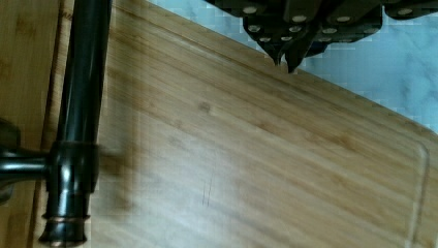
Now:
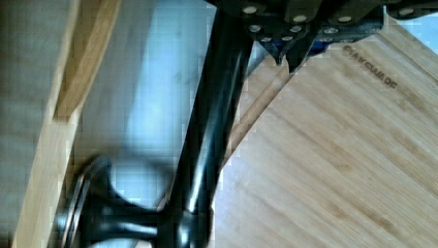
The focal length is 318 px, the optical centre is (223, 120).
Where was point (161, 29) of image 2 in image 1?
out of view
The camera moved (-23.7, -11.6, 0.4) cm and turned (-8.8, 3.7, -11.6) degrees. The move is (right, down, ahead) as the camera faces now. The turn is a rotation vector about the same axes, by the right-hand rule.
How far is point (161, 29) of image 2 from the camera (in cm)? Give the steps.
In image 1: out of view, so can't triangulate
Depth by eye ≈ 21.7 cm
